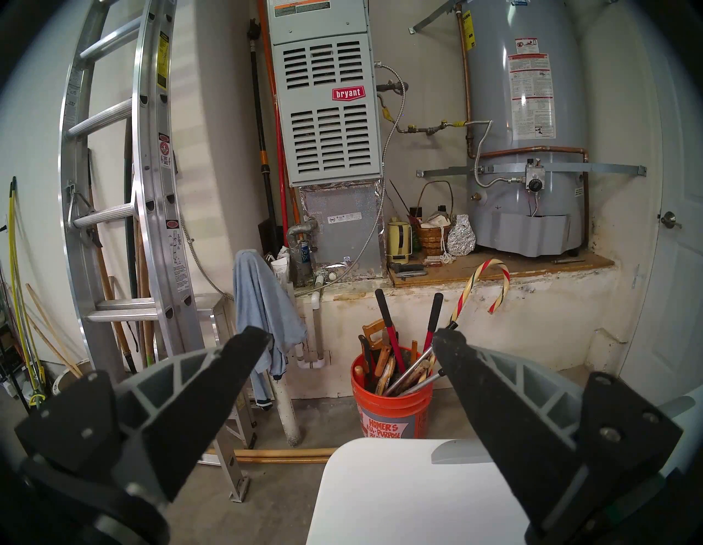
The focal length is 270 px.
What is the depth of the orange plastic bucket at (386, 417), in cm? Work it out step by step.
Physical size ≈ 27.9 cm
Opposite edges: (353, 395), (431, 399)
Size in pixels = √((431 - 353)² + (399 - 395)²) = 78 px
Distance from the camera = focal length × physical size / size in pixels = 270 × 27.9 / 78 = 96.6 cm
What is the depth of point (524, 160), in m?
1.067
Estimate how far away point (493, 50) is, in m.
1.004
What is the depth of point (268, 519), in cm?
80.9
